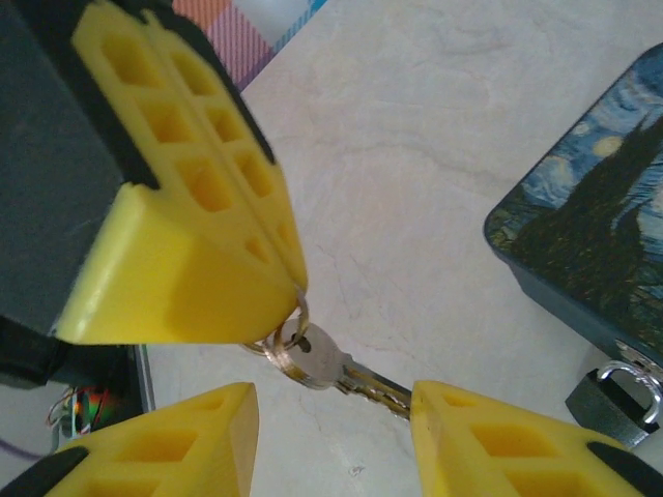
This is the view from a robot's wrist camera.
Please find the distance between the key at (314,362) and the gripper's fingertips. 0.5 inches
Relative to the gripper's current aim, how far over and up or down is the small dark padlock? 4.8 inches right, 2.9 inches down
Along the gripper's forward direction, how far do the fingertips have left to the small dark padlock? 2.6 inches
